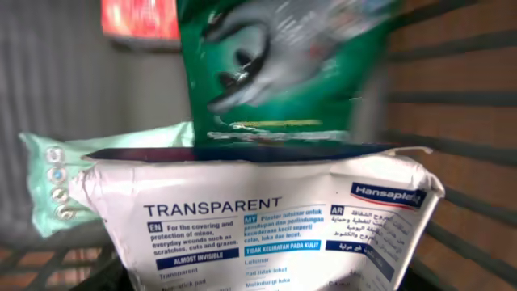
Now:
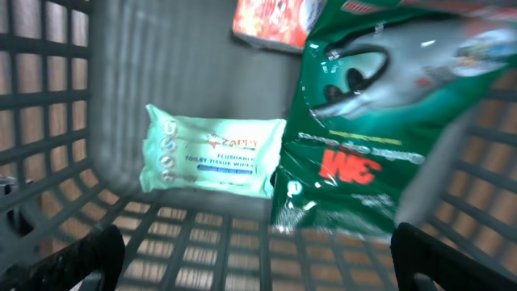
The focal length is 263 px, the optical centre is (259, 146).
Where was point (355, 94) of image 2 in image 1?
[251, 77]
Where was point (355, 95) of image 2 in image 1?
[251, 79]
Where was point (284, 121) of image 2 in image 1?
[191, 123]
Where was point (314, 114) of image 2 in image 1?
[214, 108]
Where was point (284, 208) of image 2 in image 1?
hidden
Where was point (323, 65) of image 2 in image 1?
[206, 52]
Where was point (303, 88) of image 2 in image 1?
[193, 83]
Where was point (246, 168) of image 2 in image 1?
hidden
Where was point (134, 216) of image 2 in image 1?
[31, 269]
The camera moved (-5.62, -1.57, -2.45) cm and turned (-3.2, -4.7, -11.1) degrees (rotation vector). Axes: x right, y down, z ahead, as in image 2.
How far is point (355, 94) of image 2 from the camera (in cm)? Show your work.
Match in image 1: (251, 77)
Lens distortion: small
With the camera's turn undone = (251, 77) rotated by (3.2, 4.7, 11.1) degrees = (288, 63)
Disparity in x = 288 - 355 = -67 px
Pixels from centre = 288 - 259 = 29 px
Depth = (focal length * move right - pixels from centre * move ahead) / disparity = (263 * (-5.62) - 29 * (-2.45)) / (-67) = (-1478.06 - (-71.05)) / (-67) = -1407.01 / (-67) = 21.0 cm
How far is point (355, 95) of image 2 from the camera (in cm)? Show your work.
Match in image 1: (251, 79)
Lens distortion: small
With the camera's turn undone = (251, 79) rotated by (3.2, 4.7, 11.1) degrees = (287, 65)
Disparity in x = 287 - 355 = -68 px
Pixels from centre = 287 - 259 = 28 px
Depth = (focal length * move right - pixels from centre * move ahead) / disparity = (263 * (-5.62) - 28 * (-2.45)) / (-68) = (-1478.06 - (-68.6)) / (-68) = -1409.46 / (-68) = 20.7 cm
